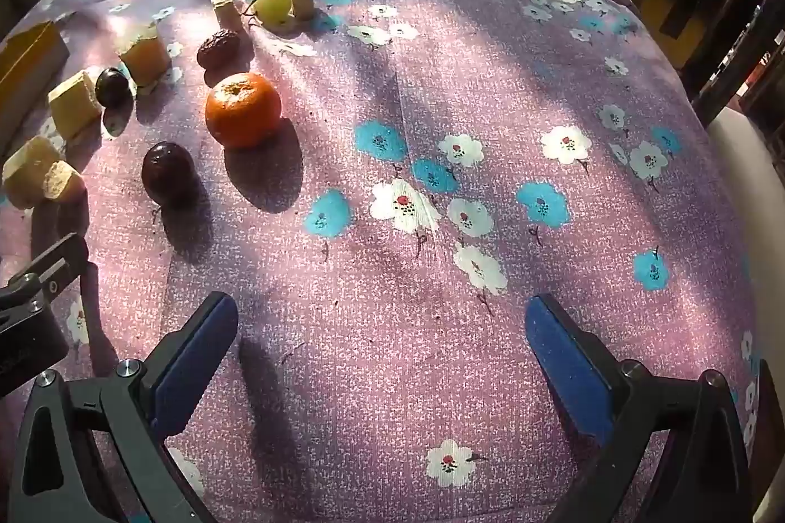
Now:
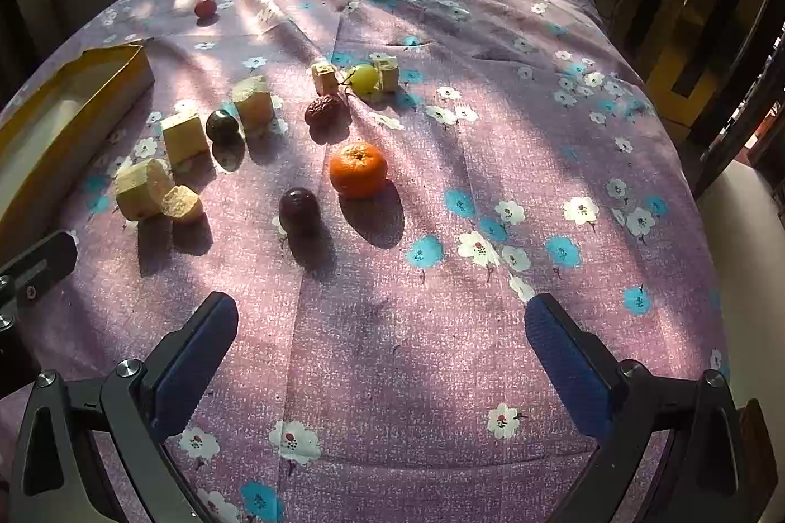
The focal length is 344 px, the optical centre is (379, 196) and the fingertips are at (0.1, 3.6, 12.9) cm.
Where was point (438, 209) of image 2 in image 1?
[343, 150]
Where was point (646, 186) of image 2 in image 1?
[651, 115]
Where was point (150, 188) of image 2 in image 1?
[31, 168]
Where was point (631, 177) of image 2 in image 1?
[631, 104]
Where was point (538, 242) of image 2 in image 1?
[504, 192]
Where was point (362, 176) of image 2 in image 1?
[239, 116]
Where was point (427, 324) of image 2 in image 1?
[331, 323]
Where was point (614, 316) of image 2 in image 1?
[621, 296]
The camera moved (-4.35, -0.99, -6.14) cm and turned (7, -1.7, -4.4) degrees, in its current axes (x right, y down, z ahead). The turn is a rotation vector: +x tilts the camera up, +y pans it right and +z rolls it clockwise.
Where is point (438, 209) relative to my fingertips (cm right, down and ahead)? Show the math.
Same point in image 1: (343, 150)
Lens distortion: small
With the camera's turn undone = (343, 150) rotated by (-7, 1.7, 4.4) degrees = (356, 190)
Disparity in x = 356 - 438 = -82 px
Pixels from centre = 356 - 379 = -23 px
Depth = (focal length * move right - pixels from centre * move ahead) / disparity = (344 * (-4.35) - (-23) * (-6.14)) / (-82) = (-1496.4 - 141.22) / (-82) = -1637.62 / (-82) = 20.0 cm
Right of the camera = (x - centre x) * depth / focal length = (438 - 379) * 20.0 / 344 = 3.4 cm
Down from the camera = (y - centre y) * depth / focal length = (209 - 196) * 20.0 / 344 = 0.8 cm
From the fingertips = (right, down, depth) - fingertips = (3.4, 0.8, 20.0) - (0.1, 3.6, 12.9) = (3.3, -2.8, 7.1) cm
Between the fingers? no
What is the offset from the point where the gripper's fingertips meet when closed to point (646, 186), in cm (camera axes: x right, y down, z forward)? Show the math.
Same point in image 1: (651, 115)
Lens distortion: too large to triangulate
Depth by eye ≈ 23.0 cm
Right of the camera ≈ 23.1 cm
Down from the camera ≈ -0.8 cm
From the fingertips = (right, down, depth) - fingertips = (23.1, -0.8, 23.0) - (0.1, 3.6, 12.9) = (23.0, -4.4, 10.1) cm
Between the fingers? no
